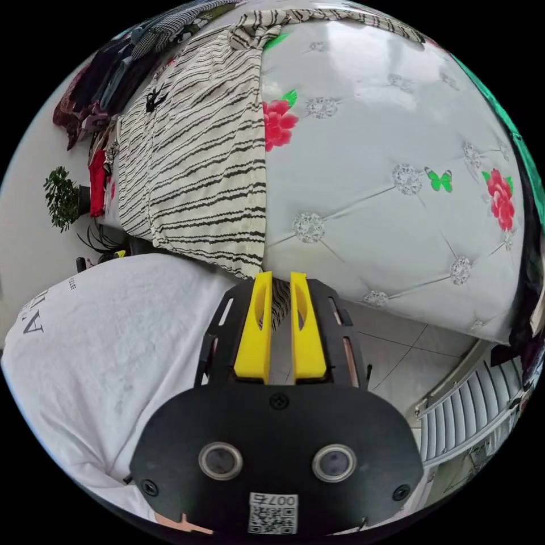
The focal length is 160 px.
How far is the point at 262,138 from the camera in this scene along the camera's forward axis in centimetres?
18.0
